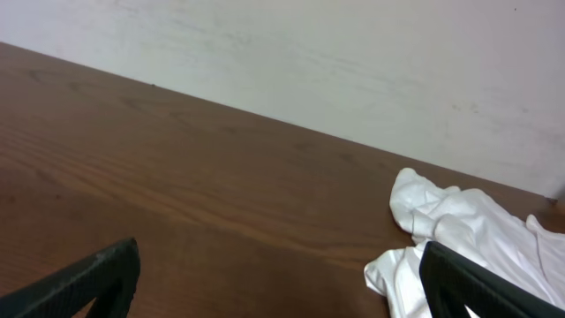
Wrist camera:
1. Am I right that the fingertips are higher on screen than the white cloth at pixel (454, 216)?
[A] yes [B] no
[B] no
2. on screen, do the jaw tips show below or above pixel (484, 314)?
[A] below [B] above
[B] above
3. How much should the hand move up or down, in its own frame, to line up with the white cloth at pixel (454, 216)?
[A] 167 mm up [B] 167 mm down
[B] 167 mm down
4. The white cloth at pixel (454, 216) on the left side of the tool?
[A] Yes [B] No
[B] No
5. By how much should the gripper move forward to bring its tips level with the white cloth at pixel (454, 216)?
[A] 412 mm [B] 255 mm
[B] 255 mm
